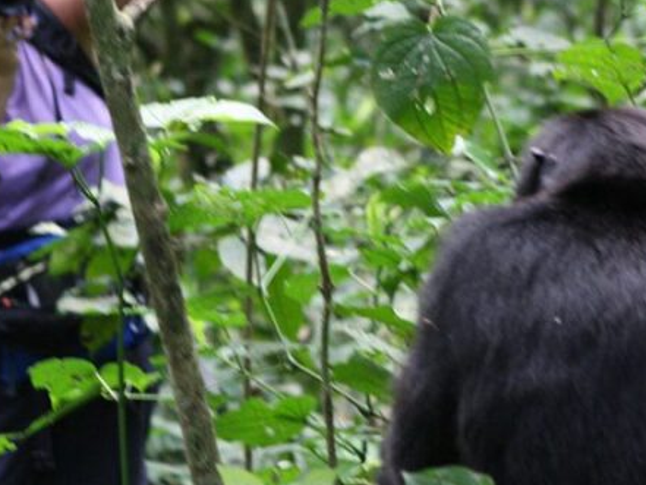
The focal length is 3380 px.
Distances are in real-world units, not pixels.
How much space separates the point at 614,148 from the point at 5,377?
3571mm

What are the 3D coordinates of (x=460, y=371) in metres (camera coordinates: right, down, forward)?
(0.23, 0.22, 5.76)

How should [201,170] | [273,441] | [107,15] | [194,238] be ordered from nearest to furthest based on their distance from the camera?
[107,15] < [273,441] < [194,238] < [201,170]

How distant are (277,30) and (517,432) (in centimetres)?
891

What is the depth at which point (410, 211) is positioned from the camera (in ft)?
32.0

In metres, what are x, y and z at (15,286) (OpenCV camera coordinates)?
(-0.82, 0.12, 9.02)

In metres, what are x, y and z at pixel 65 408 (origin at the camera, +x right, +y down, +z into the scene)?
(-0.49, 0.31, 6.40)

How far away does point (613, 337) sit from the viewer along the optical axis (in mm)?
5343

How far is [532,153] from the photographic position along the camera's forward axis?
6.22 m

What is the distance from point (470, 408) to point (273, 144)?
26.3ft

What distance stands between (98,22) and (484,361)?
0.91 metres

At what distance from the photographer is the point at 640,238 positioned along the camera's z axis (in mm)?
5557

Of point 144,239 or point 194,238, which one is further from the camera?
point 194,238

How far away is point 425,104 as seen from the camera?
20.2 ft

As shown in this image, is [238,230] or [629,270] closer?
[629,270]

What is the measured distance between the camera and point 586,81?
7.56 metres

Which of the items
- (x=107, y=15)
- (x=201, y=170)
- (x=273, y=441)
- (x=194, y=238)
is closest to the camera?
(x=107, y=15)

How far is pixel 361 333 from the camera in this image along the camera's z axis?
7124 mm

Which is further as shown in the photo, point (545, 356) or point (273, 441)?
point (273, 441)

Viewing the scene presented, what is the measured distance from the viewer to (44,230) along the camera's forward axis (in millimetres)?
7226

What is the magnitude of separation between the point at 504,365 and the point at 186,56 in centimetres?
952

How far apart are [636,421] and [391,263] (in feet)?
5.95

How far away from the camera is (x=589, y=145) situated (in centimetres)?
600
